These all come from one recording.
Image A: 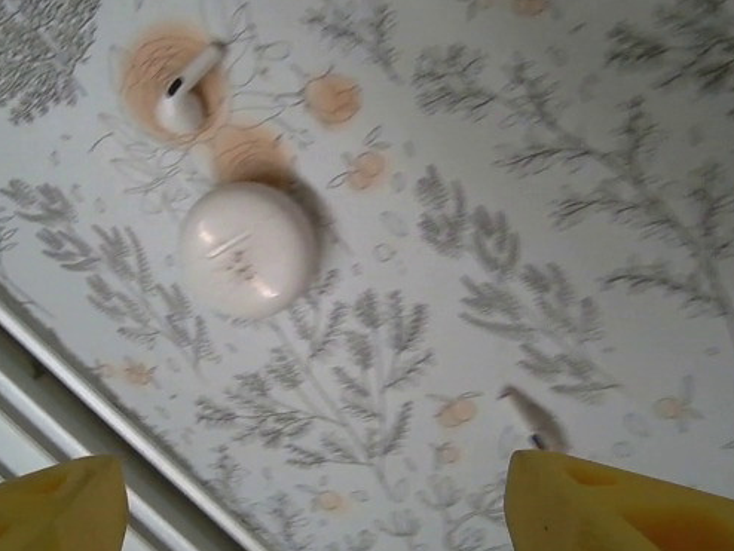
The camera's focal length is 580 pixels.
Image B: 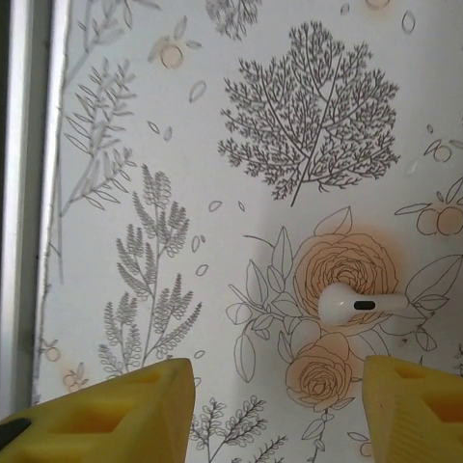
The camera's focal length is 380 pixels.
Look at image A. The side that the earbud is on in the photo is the left.
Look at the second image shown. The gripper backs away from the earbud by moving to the left.
